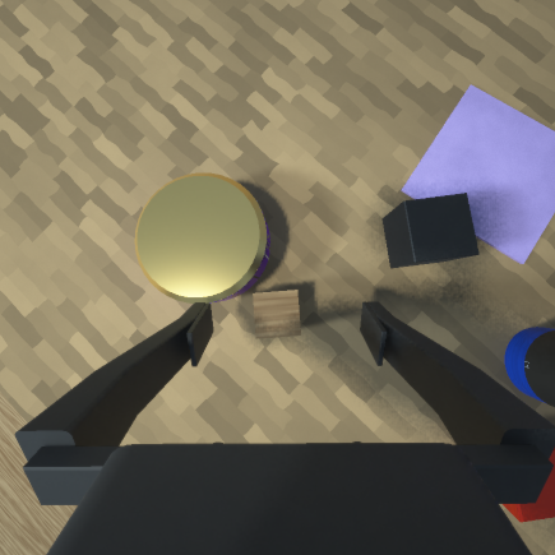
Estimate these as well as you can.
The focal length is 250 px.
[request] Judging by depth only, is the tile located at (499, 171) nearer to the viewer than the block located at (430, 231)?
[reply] No.
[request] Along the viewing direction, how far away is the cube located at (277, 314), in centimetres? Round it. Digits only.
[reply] 16
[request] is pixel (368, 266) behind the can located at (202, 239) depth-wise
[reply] Yes.
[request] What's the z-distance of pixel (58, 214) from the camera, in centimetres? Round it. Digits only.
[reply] 20
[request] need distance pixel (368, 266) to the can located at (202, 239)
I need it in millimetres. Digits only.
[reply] 118
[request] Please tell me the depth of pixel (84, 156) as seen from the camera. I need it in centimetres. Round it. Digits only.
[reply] 20
